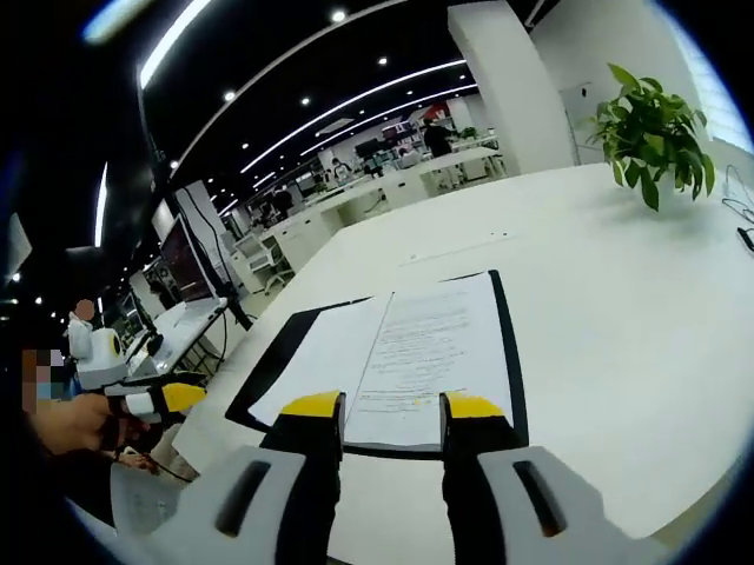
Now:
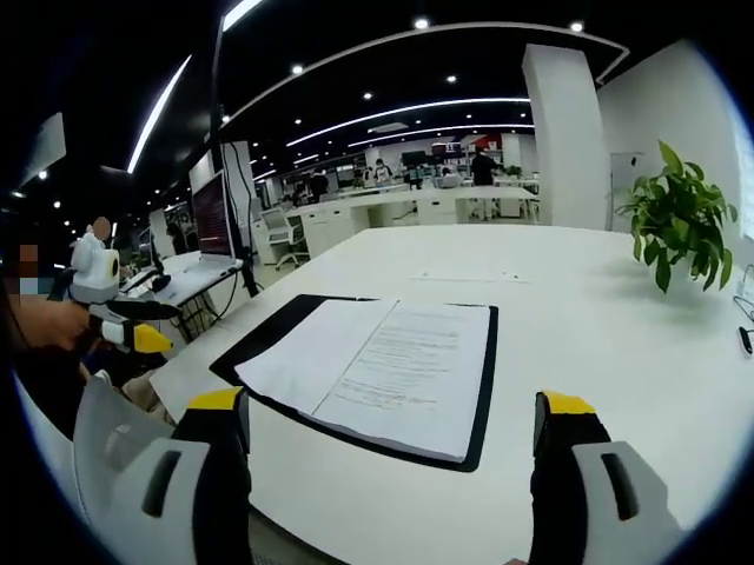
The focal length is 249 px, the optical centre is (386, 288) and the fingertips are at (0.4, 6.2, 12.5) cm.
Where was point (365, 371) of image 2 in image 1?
[381, 376]
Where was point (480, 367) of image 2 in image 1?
[499, 339]
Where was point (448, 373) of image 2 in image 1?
[468, 354]
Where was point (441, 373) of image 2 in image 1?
[460, 356]
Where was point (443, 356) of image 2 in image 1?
[457, 337]
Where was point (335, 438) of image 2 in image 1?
[370, 456]
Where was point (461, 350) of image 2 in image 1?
[473, 325]
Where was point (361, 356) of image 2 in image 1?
[372, 361]
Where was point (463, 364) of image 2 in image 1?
[481, 339]
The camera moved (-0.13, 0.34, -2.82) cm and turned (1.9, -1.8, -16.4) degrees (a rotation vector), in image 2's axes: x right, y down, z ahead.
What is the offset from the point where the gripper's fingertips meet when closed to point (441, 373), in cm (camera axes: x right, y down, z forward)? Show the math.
Same point in image 1: (460, 356)
Lens distortion: small
With the camera's turn undone = (460, 356) rotated by (-1.9, 1.8, 16.4) degrees = (445, 385)
Disparity in y = 385 - 373 = 12 px
Pixels from centre = 385 - 288 = 97 px
Depth = (focal length · move down - pixels from centre · move ahead) / disparity = (249 · 0.34 - 97 · (-2.82)) / 12 = (84.66 - (-273.54)) / 12 = 358.2 / 12 = 29.8 cm
Right of the camera ≈ 6.9 cm
Down from the camera ≈ 10.9 cm
From the fingertips = (right, down, depth) - fingertips = (6.9, 10.9, 29.8) - (0.4, 6.2, 12.5) = (6.5, 4.7, 17.3) cm
Between the fingers? no
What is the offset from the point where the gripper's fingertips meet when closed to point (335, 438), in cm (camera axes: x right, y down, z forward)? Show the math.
Same point in image 1: (370, 456)
Lens distortion: too large to triangulate
Depth ≈ 24.7 cm
Right of the camera ≈ -6.0 cm
Down from the camera ≈ 17.4 cm
From the fingertips = (right, down, depth) - fingertips = (-6.0, 17.4, 24.7) - (0.4, 6.2, 12.5) = (-6.4, 11.2, 12.2) cm
Between the fingers? no
